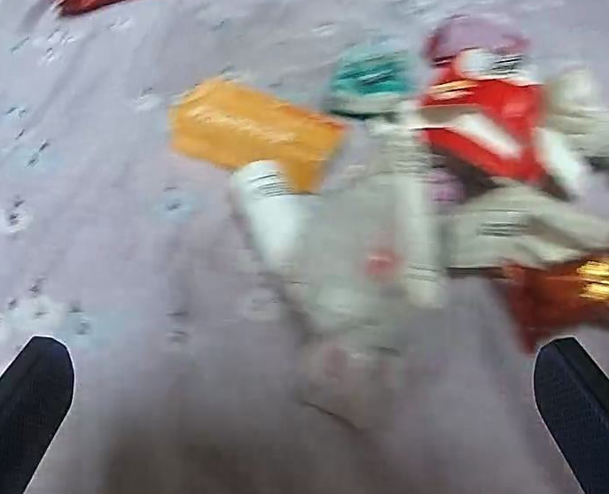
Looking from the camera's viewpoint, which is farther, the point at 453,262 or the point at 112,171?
the point at 112,171

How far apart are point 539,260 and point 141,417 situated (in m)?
0.202

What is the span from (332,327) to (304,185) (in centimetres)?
11.9

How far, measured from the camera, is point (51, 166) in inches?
12.64

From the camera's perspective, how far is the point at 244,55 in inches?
16.10

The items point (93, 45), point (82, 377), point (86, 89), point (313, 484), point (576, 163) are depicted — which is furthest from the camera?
point (93, 45)

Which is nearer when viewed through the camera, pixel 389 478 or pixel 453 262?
pixel 389 478

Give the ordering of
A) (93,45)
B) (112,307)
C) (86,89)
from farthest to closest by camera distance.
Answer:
(93,45) → (86,89) → (112,307)

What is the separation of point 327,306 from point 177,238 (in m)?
0.117

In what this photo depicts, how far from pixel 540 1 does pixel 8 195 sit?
549 mm

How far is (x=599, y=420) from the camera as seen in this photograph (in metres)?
0.081

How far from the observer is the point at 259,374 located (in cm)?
24.2

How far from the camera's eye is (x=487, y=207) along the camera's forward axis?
0.856 ft

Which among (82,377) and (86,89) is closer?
(82,377)

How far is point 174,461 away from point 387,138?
0.197 metres

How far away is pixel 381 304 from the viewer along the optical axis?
0.699 feet

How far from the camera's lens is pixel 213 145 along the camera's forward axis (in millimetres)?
322

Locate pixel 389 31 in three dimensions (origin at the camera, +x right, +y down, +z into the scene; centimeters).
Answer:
(7.5, -18.7, 44.5)

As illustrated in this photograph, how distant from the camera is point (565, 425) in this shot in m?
0.094

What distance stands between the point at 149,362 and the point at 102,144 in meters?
0.163

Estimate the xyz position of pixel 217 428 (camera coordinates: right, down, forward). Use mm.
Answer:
(-37, 79, 225)

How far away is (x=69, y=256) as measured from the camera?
0.278 m

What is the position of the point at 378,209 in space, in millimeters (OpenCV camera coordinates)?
(32, -16, 234)
